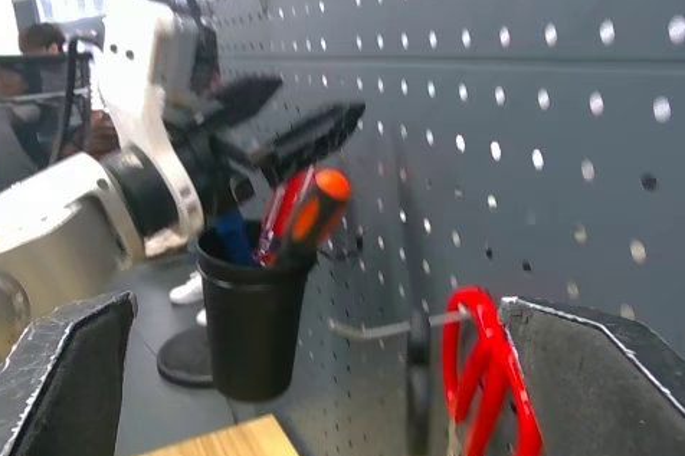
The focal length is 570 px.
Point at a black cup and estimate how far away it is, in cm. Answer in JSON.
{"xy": [251, 301], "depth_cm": 37.3}
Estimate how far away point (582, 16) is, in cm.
20.8
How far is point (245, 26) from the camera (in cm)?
53.7
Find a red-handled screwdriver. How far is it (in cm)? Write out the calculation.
Position in the image: (321, 204)
Edge pixels: (288, 263), (342, 173)
Span in pixels = √((342 - 288)² + (263 - 173)²) = 105 px
True span ≈ 6.8 cm
Depth = focal length · true span / span in pixels = 570 · 6.8 / 105 = 36.9 cm
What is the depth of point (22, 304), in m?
0.257
